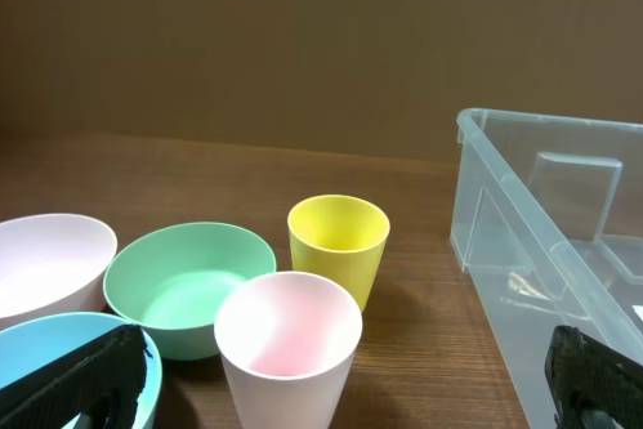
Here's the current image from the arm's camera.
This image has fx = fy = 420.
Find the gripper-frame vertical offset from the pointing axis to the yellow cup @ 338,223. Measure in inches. down 4.0
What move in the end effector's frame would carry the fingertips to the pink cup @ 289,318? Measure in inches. left 1.5; down 4.4; forward 5.2
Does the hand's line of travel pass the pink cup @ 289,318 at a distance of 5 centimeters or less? Nope
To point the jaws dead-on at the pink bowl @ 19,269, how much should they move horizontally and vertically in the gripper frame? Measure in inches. left 10.4; down 5.0
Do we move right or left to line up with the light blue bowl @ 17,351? left
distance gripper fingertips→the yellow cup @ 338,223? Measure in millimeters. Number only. 256
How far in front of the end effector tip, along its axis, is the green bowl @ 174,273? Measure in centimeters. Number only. 21.5
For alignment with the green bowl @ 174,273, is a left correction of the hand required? Yep
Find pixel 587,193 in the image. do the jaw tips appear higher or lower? Lower
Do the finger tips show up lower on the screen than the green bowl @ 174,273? Yep
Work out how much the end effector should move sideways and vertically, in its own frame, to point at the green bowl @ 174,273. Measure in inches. left 5.8; down 5.5
